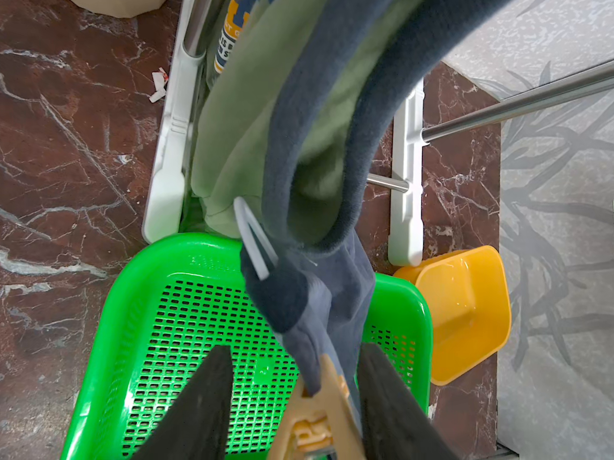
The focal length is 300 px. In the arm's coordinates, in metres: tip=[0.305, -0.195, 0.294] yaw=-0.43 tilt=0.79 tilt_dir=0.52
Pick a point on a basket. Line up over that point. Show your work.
Basket: at (118, 295)
Spot straight below the gripper: (295, 360)
Gap right in the image ≈ -0.047 m
Gap up in the image ≈ -0.004 m
Image right, in the arm's axes = (cos(yaw), sin(yaw)) = (cos(-0.43), sin(-0.43)) = (0.909, -0.417)
Image up, in the arm's axes = (-sin(yaw), cos(yaw)) = (0.417, 0.909)
Move = gap right × image right + gap up × image up = -0.047 × (0.909, -0.417) + (-0.004) × (0.417, 0.909) = (-0.044, 0.016) m
Goal = tip + move = (0.305, -0.195) + (-0.044, 0.016) = (0.261, -0.179) m
Length of the move = √((-0.044)² + 0.016²) = 0.047 m
Already lined up (within 0.02 m)? 0.047 ≥ 0.02, so no
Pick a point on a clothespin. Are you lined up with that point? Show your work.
Clothespin: at (316, 416)
Spot straight below the gripper: (295, 360)
Gap right in the image ≈ 0.004 m
Gap up in the image ≈ -0.013 m
Image right, in the arm's axes = (cos(yaw), sin(yaw)) = (cos(-0.43), sin(-0.43)) = (0.909, -0.417)
Image up, in the arm's axes = (-sin(yaw), cos(yaw)) = (0.417, 0.909)
Move = gap right × image right + gap up × image up = 0.004 × (0.909, -0.417) + (-0.013) × (0.417, 0.909) = (-0.002, -0.013) m
Goal = tip + move = (0.305, -0.195) + (-0.002, -0.013) = (0.303, -0.208) m
Length of the move = √((-0.002)² + (-0.013)²) = 0.013 m
Lined up (within 0.02 m)? 0.013 < 0.02, so yes
